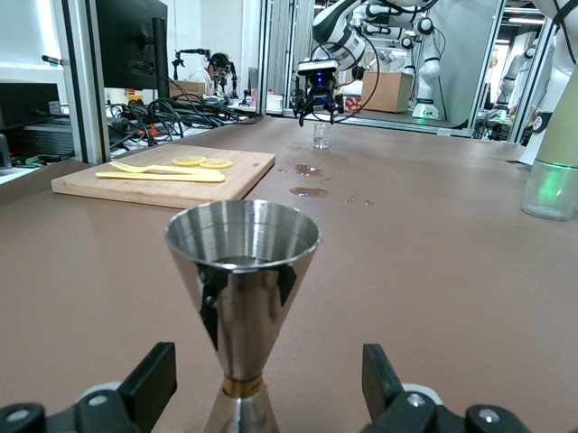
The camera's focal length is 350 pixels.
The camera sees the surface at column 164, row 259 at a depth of 31.4 centimetres.
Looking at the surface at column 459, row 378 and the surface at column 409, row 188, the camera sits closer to the surface at column 459, row 378.
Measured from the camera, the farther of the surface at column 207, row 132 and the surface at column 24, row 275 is the surface at column 207, row 132.
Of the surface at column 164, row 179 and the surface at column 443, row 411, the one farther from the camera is the surface at column 164, row 179.
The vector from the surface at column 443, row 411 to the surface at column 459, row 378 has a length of 12.2 centimetres.
